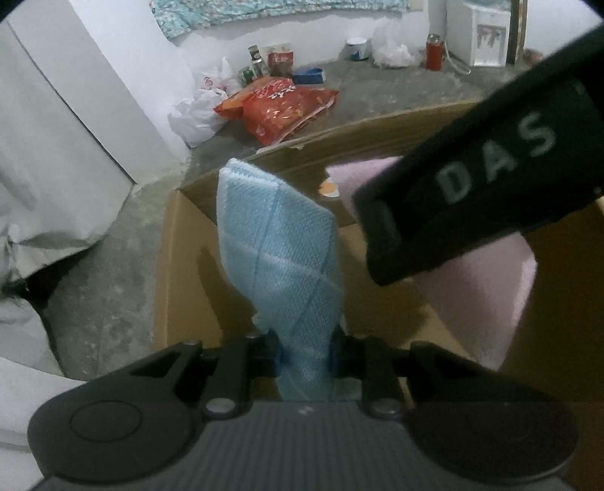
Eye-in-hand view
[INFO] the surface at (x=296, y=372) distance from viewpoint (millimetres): 116
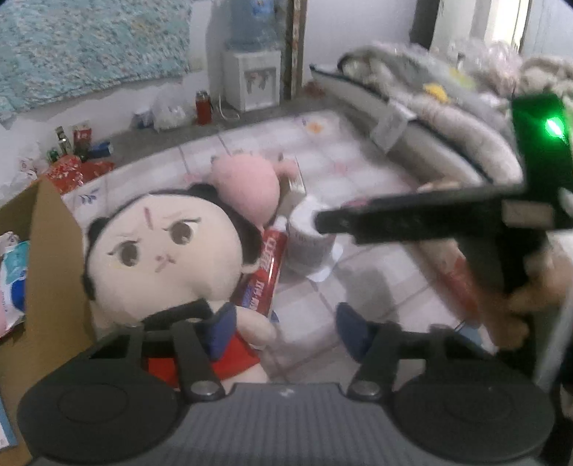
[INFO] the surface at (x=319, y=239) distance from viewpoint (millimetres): 258
